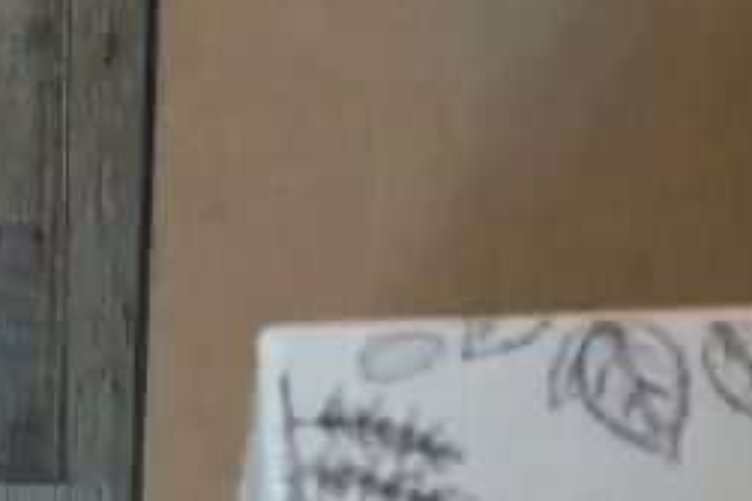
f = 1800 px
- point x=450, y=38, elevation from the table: 0.0 cm
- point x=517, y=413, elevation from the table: 18.3 cm
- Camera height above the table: 29.6 cm
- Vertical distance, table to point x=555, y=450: 18.4 cm
